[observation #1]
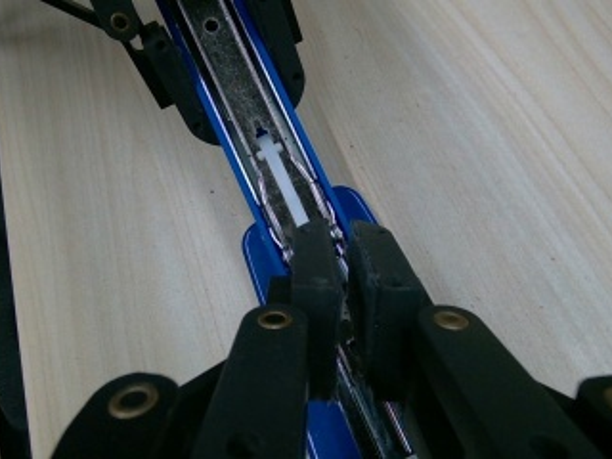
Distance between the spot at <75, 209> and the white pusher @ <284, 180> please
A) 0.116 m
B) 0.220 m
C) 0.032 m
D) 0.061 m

A

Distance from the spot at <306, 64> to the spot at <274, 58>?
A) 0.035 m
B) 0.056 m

B

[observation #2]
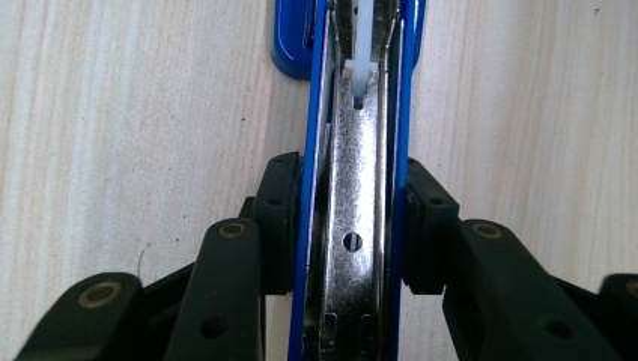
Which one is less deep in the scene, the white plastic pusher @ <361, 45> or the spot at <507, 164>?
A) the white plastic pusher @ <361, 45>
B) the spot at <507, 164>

A

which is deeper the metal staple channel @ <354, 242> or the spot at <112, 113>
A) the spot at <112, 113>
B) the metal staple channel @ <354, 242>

A

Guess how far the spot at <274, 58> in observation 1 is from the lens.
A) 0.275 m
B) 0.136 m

B

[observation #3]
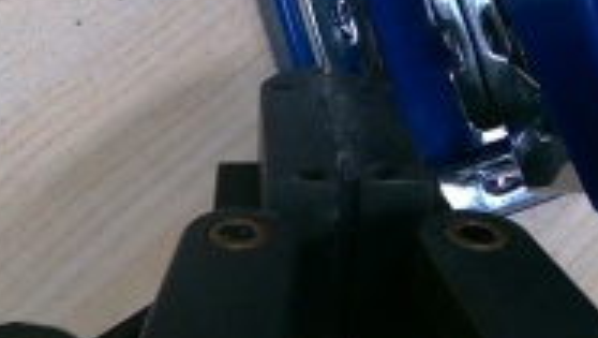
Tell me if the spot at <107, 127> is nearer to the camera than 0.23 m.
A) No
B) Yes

B

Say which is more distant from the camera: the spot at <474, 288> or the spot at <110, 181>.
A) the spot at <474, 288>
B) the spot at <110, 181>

B

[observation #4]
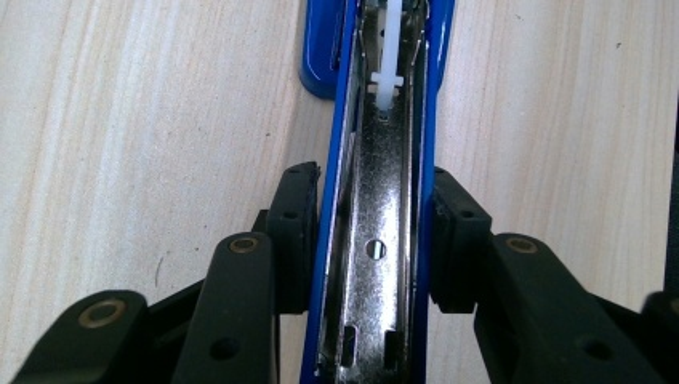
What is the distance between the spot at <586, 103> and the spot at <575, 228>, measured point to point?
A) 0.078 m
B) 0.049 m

B

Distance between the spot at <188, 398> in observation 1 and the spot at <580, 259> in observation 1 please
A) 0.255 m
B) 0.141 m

B

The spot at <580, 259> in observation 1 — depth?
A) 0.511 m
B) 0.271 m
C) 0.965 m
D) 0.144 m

D

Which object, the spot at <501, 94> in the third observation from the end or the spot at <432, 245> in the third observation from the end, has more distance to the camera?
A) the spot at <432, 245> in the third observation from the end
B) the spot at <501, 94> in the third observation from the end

B

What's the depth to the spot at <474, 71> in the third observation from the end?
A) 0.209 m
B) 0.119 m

B

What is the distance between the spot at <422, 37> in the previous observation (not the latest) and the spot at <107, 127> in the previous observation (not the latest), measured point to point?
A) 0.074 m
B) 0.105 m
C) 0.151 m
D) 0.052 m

D

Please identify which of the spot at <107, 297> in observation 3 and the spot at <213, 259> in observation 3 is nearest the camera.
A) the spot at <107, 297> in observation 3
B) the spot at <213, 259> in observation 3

B

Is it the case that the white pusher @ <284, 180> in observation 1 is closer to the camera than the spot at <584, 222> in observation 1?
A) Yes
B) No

A

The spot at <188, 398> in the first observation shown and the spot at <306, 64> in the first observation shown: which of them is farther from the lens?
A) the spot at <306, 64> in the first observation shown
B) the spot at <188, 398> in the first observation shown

A

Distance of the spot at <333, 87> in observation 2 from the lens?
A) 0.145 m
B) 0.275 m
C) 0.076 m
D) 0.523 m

C

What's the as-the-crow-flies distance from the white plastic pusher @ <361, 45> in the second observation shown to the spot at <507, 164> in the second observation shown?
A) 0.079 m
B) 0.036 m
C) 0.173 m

A

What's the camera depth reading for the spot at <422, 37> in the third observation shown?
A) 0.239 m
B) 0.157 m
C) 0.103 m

C

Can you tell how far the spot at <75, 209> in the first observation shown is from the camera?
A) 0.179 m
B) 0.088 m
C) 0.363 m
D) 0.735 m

A

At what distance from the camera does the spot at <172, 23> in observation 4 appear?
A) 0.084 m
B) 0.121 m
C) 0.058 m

B

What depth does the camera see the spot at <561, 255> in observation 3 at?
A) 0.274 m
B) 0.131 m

B

